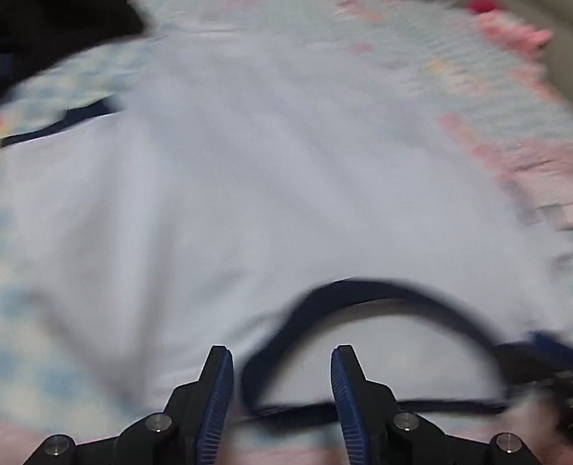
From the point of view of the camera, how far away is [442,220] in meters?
0.240

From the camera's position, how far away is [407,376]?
0.551 ft

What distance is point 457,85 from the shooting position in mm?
570

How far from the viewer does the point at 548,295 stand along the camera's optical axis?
0.231 meters

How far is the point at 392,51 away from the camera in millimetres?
593

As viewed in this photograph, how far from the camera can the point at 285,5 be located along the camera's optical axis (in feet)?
1.976

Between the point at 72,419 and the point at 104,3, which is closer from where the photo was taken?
the point at 72,419

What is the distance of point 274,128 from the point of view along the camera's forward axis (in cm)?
26.7

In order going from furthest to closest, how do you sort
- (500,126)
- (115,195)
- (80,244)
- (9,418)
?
(500,126) > (115,195) > (80,244) > (9,418)

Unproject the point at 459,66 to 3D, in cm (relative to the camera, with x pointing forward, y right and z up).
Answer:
(62.9, 37.3, 36.7)

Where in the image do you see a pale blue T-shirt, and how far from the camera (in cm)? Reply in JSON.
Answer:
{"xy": [275, 185], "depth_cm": 21.4}

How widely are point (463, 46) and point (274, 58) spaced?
0.625m

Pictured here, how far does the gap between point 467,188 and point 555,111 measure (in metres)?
0.636

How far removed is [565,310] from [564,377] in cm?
17.5

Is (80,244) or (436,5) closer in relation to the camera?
(80,244)

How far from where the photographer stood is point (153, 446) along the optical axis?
61 mm

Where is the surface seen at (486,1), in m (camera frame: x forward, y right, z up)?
(0.872, 0.698, 0.829)

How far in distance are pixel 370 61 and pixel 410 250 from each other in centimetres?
41.5
